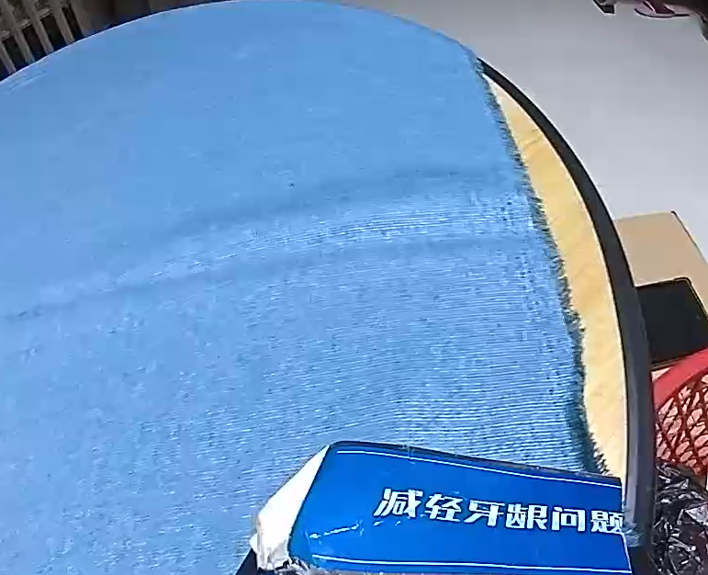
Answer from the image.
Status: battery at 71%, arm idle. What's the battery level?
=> 71%
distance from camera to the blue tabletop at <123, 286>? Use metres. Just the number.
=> 0.271
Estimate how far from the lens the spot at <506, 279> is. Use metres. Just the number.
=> 0.227
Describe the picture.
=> A round table covered with a frayed blue cloth is seen from above, with a blue box bearing white Chinese text at the bottom edge and a red basket to the right.
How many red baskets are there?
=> There is one red basket.
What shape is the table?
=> Round, with a dark rim
